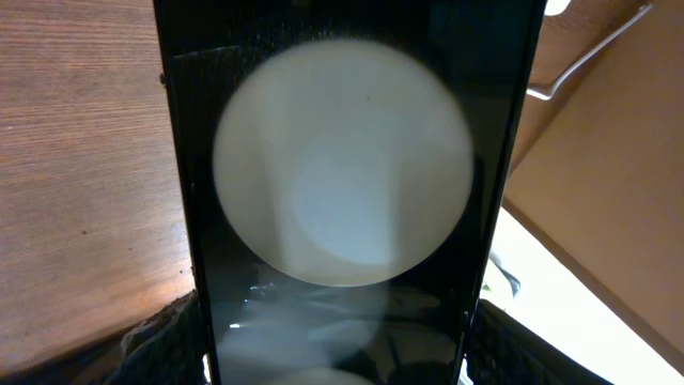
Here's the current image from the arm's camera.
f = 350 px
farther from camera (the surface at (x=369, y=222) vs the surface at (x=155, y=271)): surface at (x=155, y=271)
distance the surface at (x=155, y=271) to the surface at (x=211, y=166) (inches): 11.4
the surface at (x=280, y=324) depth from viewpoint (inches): 3.9
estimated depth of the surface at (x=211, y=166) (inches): 3.1
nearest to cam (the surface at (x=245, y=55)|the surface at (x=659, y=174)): surface at (x=245, y=55)
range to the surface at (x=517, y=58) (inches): 2.8
